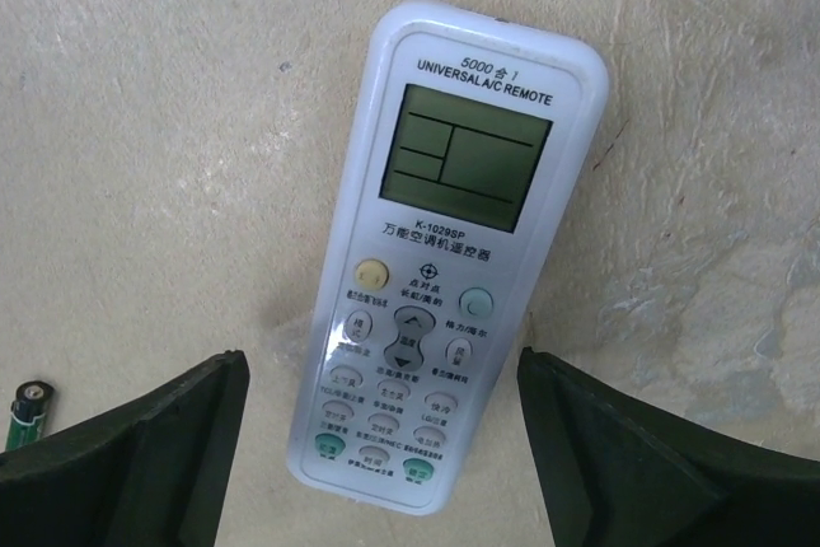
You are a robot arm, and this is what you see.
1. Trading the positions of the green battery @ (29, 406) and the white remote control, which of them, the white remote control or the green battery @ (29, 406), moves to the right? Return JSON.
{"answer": "the green battery"}
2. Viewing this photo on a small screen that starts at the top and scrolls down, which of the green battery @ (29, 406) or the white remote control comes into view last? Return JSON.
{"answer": "the green battery"}
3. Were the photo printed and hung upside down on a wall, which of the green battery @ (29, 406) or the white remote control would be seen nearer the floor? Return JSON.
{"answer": "the white remote control"}
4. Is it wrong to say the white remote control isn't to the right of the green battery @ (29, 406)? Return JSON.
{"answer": "yes"}
